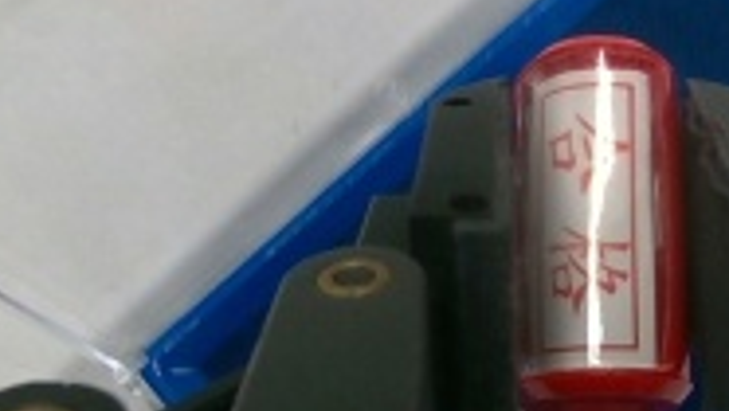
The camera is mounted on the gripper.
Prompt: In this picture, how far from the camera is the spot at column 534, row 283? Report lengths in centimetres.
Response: 10.1 centimetres

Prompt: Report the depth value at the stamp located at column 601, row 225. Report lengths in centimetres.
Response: 9.8 centimetres

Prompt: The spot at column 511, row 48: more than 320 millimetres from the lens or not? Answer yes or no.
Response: no

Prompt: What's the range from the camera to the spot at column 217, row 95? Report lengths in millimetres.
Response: 189 millimetres

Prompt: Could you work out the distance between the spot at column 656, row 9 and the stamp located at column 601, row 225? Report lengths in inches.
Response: 2.9 inches

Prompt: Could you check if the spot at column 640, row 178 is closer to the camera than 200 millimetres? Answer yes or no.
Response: yes

